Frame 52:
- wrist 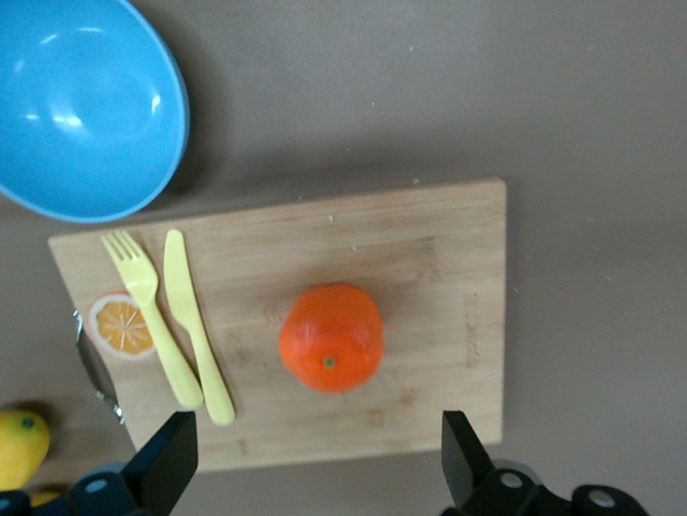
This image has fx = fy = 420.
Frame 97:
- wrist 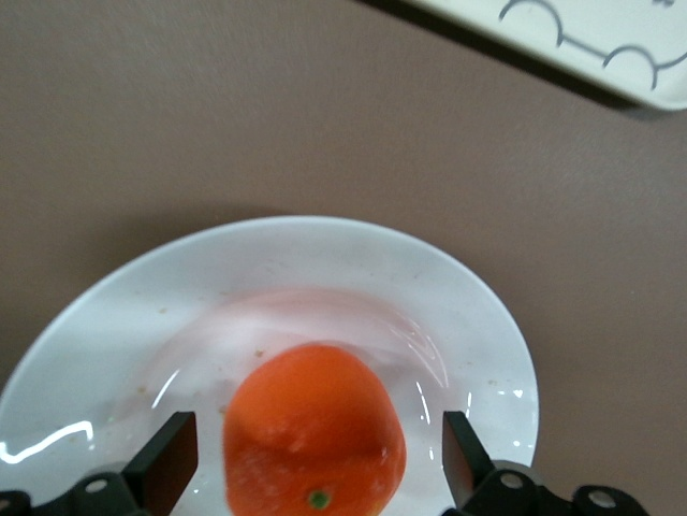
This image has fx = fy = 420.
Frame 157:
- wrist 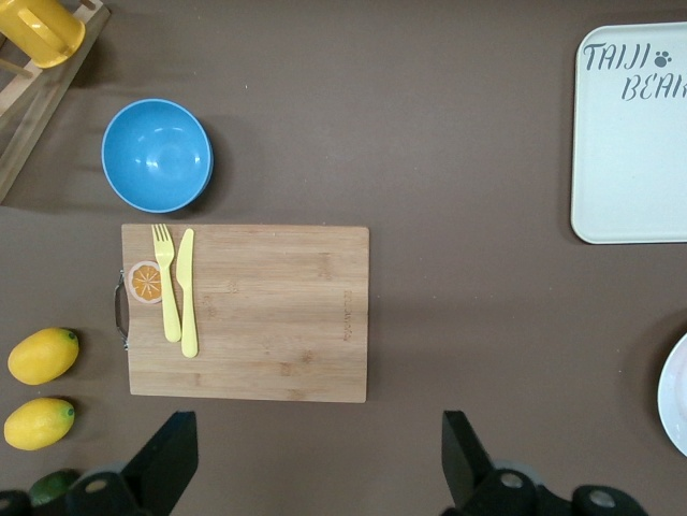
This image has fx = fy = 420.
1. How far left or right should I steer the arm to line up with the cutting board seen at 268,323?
0.095 meters left
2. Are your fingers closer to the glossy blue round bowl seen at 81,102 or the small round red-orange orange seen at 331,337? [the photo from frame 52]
the small round red-orange orange
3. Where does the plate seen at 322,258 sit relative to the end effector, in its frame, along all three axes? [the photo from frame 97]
0.001 meters right, 0.064 meters up and 0.006 meters forward
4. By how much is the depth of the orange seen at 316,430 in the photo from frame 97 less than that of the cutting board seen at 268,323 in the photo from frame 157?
0.412 meters
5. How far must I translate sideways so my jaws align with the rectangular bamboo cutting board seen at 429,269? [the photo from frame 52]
0.072 meters right
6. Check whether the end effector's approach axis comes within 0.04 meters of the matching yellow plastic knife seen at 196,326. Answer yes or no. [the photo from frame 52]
no
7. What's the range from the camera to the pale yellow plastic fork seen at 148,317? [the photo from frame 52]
about 0.315 meters
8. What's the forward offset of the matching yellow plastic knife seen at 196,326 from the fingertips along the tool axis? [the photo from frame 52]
about 0.158 meters
